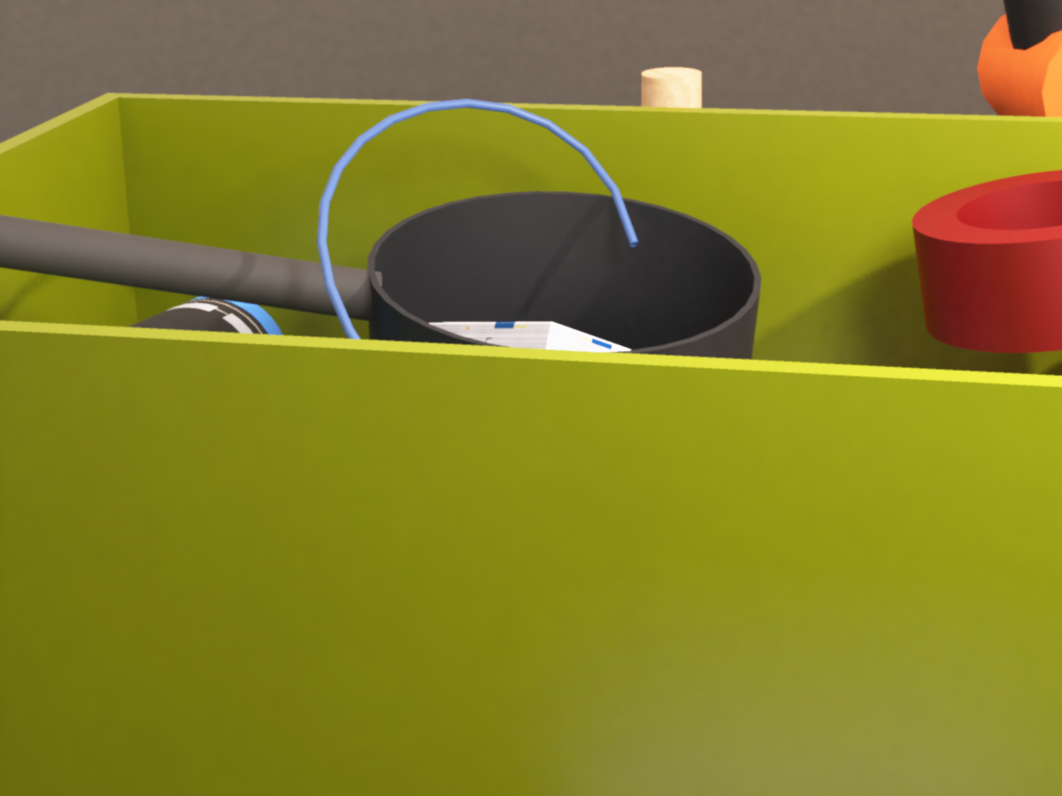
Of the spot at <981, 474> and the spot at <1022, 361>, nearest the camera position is the spot at <981, 474>.
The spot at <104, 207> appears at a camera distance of 115 centimeters.
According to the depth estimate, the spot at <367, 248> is 115 centimeters from the camera.
